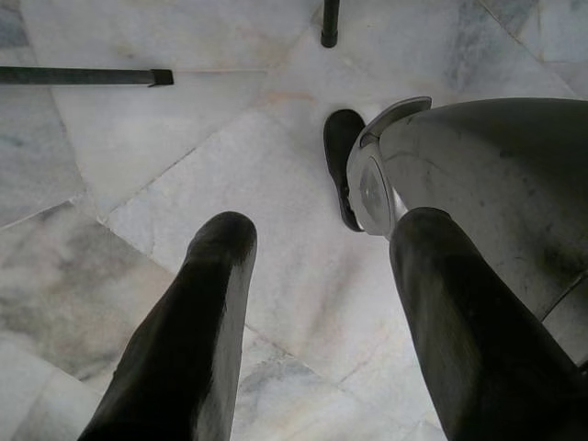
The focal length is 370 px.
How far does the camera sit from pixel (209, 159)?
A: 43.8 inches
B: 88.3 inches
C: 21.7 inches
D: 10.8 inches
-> C: 21.7 inches
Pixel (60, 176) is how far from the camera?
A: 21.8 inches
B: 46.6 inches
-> A: 21.8 inches
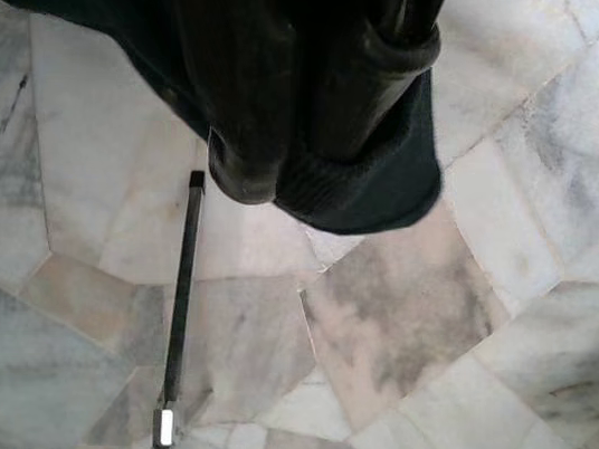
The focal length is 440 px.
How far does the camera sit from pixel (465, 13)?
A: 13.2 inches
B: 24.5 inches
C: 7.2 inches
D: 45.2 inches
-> B: 24.5 inches
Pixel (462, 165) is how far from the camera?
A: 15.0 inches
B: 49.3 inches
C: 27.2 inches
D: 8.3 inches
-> C: 27.2 inches
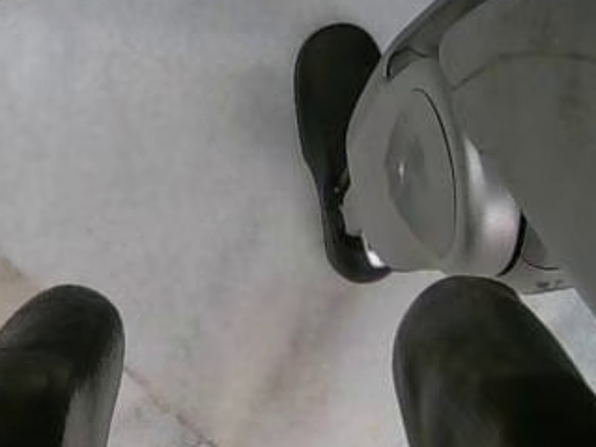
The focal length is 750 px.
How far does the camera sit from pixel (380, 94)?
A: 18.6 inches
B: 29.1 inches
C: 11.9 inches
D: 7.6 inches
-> C: 11.9 inches
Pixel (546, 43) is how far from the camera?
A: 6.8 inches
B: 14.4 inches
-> A: 6.8 inches
